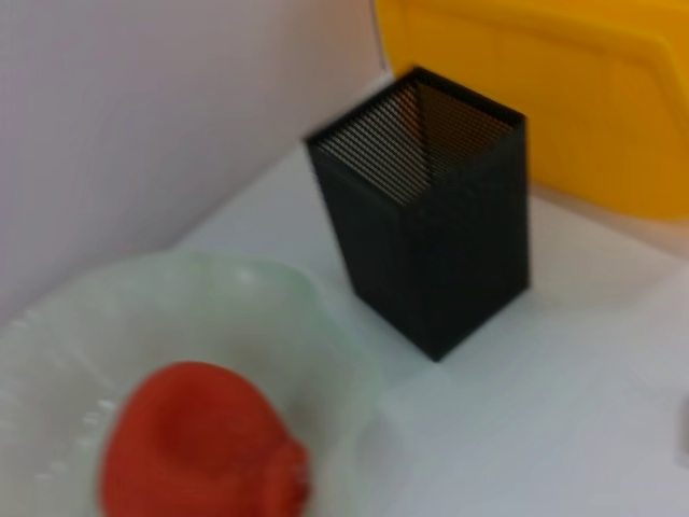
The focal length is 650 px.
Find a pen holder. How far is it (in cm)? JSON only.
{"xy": [431, 248], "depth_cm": 28.0}
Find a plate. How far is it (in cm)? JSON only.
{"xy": [270, 312], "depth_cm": 33.3}
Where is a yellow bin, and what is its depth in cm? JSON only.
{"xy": [560, 87], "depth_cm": 33.1}
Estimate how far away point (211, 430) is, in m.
0.28
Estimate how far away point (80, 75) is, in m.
0.35
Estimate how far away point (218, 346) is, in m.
0.35
